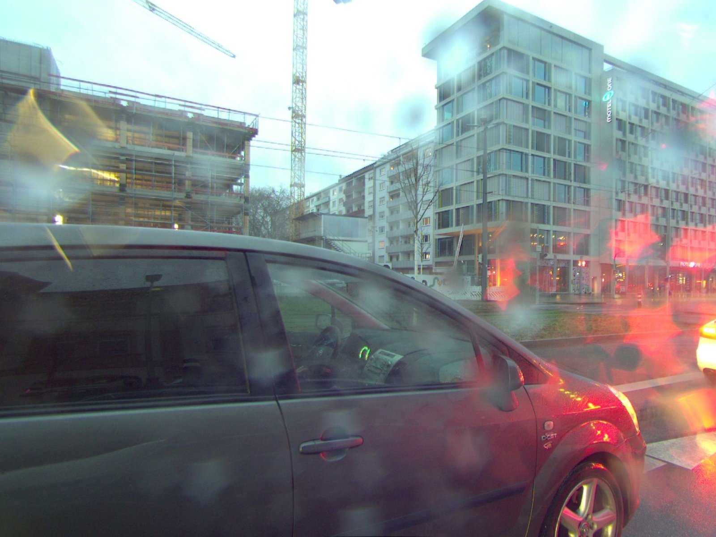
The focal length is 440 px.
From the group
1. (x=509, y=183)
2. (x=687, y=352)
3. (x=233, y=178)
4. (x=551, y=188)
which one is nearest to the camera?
(x=687, y=352)

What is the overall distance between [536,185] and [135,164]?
47.6 m

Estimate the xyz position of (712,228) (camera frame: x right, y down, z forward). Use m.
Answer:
(62.61, -6.77, 74.43)

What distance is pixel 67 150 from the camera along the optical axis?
40.3 m

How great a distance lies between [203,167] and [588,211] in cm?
5155

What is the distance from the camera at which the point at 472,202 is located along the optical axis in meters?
58.6

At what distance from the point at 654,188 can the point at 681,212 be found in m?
8.07

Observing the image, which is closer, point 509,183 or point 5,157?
point 5,157

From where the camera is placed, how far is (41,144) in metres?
37.8

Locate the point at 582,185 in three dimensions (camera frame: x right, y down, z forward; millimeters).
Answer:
(32376, -11446, 61791)

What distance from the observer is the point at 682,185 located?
69790 millimetres

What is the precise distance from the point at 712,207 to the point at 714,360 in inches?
3595

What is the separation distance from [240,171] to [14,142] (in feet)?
57.3

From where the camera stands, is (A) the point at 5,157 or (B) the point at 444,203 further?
(B) the point at 444,203

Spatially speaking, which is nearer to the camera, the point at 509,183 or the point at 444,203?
the point at 509,183

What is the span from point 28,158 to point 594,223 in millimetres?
66168

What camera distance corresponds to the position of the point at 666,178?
6778 centimetres

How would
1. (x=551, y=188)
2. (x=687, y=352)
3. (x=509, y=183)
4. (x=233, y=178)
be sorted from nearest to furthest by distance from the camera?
1. (x=687, y=352)
2. (x=233, y=178)
3. (x=509, y=183)
4. (x=551, y=188)

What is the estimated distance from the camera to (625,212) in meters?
62.9

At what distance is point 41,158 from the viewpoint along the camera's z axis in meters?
36.8

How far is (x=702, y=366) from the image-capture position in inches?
211

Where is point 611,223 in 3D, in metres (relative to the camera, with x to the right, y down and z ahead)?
(36.25, -6.17, 61.03)

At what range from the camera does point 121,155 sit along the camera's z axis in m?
40.3
